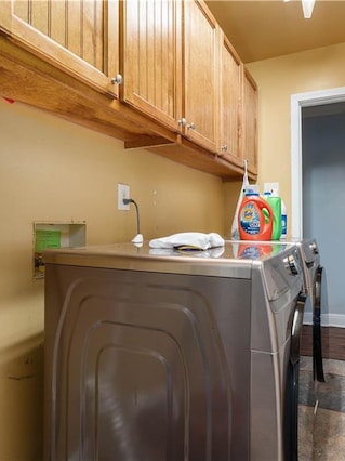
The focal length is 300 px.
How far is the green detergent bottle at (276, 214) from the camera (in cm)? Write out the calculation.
Edge pixels: (271, 192), (279, 240)
Physical span: about 26.8 cm
Span in the image = sqrt((279 - 271)^2 + (240 - 192)^2) = 49 px
Distance = focal length * physical span / span in the image = 300 * 26.8 / 49 = 164.1 cm
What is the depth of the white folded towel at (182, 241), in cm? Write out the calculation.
Edge pixels: (150, 240), (225, 243)
Physical span: about 23.9 cm
Span in the image = sqrt((225 - 150)^2 + (243 - 240)^2) = 75 px
Distance = focal length * physical span / span in the image = 300 * 23.9 / 75 = 95.6 cm
